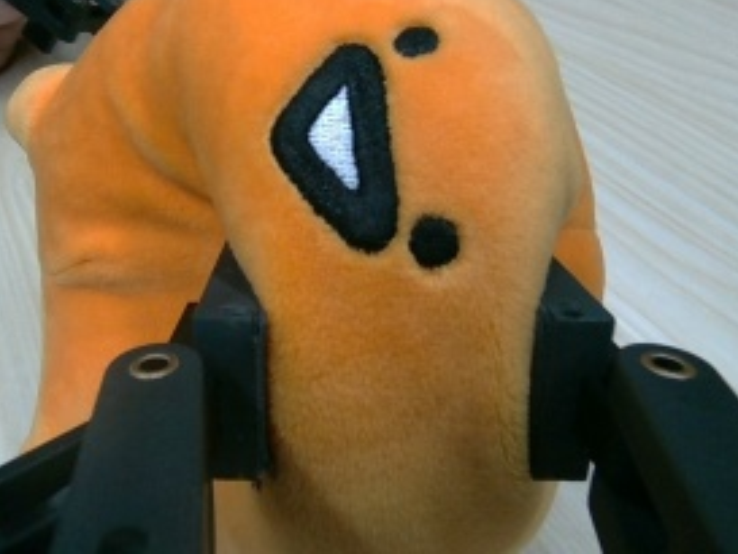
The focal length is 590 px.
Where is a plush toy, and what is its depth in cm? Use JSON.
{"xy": [309, 112], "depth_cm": 7.9}
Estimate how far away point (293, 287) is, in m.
0.076
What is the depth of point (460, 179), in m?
0.074
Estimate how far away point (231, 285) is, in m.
0.082
